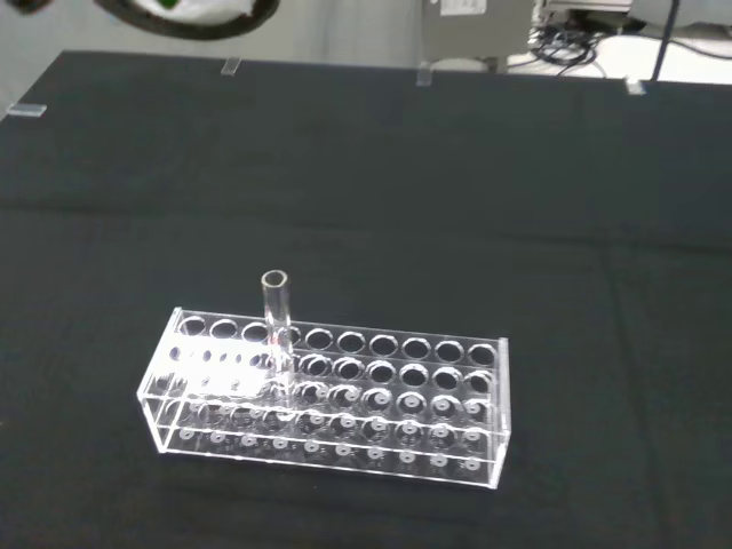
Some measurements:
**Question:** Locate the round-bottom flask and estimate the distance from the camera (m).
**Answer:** I don't see the round-bottom flask anywhere in the frame.

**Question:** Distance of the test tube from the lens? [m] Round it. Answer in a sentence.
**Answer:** The test tube has a depth from the camera of 0.47 meters.

